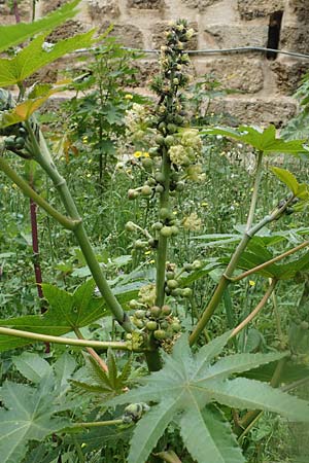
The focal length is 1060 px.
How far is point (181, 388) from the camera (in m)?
1.36
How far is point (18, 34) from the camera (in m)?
1.22
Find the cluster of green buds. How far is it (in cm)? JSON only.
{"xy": [156, 320], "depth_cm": 149.1}
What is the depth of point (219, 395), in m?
1.32
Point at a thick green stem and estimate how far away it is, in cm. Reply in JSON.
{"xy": [79, 228], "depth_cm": 144.4}
